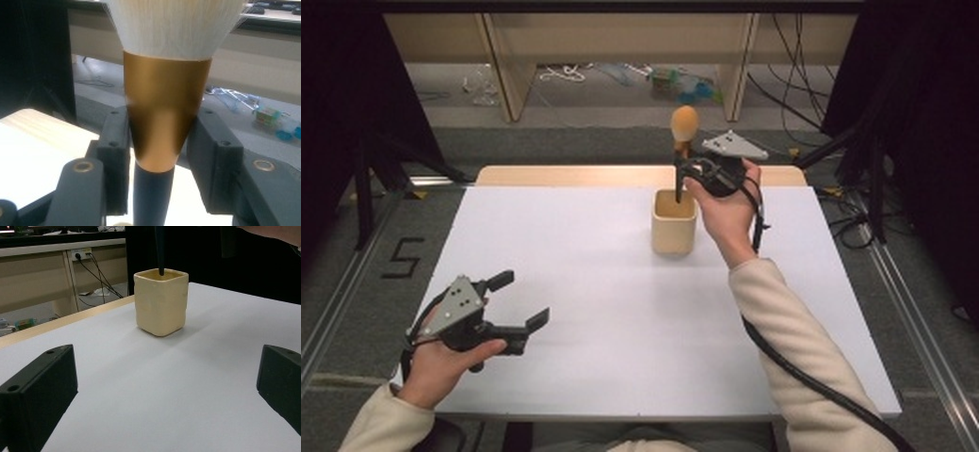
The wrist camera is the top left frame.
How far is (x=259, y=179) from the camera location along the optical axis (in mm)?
65

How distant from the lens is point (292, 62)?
4.019 feet

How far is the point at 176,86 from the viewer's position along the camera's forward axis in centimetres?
7.9

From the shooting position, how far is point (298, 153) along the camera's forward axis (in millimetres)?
1477

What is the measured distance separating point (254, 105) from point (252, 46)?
2.388 feet

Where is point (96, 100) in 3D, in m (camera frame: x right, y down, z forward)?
(-0.426, -0.100, 1.942)

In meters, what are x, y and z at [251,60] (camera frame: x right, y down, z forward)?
(0.518, -0.273, 1.312)

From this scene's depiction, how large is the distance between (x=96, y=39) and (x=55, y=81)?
0.505 metres

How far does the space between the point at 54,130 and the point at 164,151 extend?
454 mm

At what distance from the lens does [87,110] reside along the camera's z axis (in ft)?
5.951

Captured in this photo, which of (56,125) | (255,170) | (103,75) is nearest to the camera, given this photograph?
(255,170)

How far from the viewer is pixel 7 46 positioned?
1.171m

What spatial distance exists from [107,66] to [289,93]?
1.788m

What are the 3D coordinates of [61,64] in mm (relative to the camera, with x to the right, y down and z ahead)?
(-463, -249, 1261)

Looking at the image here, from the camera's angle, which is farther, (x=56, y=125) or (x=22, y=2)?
(x=22, y=2)

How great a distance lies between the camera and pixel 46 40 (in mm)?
1212

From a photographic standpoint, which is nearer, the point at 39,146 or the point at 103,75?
the point at 39,146

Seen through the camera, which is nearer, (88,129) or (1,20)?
(1,20)

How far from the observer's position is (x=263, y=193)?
60mm

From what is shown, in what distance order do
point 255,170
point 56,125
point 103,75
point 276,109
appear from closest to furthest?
point 255,170 → point 56,125 → point 276,109 → point 103,75

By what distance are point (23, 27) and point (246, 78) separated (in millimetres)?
1185

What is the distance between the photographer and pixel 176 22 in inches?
2.68
